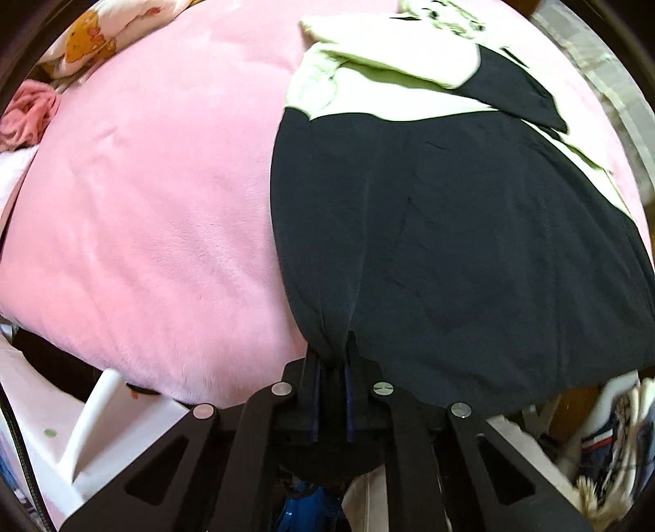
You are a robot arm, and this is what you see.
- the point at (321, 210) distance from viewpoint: 123 millimetres.
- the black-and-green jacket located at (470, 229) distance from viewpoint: 125 millimetres.
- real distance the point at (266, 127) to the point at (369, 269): 161 millimetres.
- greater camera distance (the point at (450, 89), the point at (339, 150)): The point at (450, 89).
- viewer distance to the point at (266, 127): 188 millimetres.
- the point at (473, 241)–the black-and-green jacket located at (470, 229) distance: 8 millimetres.
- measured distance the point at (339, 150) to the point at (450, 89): 203 millimetres.
